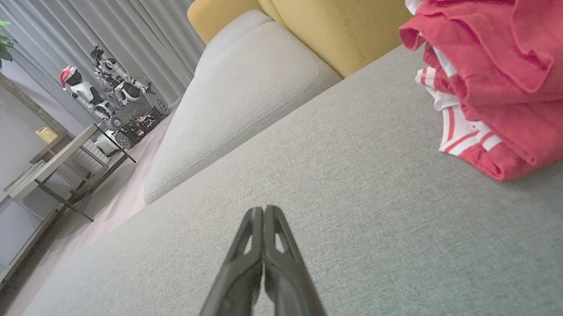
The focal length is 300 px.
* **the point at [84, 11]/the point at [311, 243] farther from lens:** the point at [84, 11]
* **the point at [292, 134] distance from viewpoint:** 39 centimeters
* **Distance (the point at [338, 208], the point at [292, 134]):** 17 centimeters
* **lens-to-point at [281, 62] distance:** 78 centimeters
